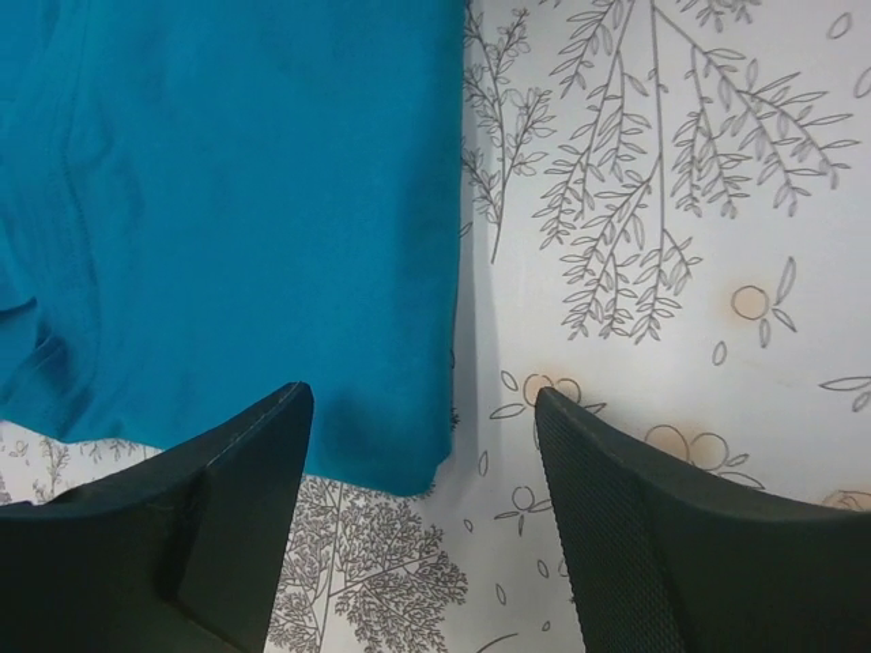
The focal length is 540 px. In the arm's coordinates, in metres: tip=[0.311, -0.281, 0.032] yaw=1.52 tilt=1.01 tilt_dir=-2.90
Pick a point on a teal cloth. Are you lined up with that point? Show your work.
Teal cloth: at (232, 218)
Going straight down, the gripper lands at: (435, 394)
Gap right in the image ≈ -0.079 m
Gap up in the image ≈ 0.062 m
Image right, in the arm's axes = (cos(yaw), sin(yaw)) = (cos(1.52), sin(1.52)) = (0.051, 0.999)
Image up, in the arm's axes = (-sin(yaw), cos(yaw)) = (-0.999, 0.051)
Move = gap right · image right + gap up · image up = -0.079 · (0.051, 0.999) + 0.062 · (-0.999, 0.051) = (-0.066, -0.076) m
Goal = tip + move = (0.311, -0.281) + (-0.066, -0.076) = (0.245, -0.357) m
Length of the move = √((-0.066)² + (-0.076)²) = 0.101 m
Lined up (within 0.02 m)? 0.101 ≥ 0.02, so no
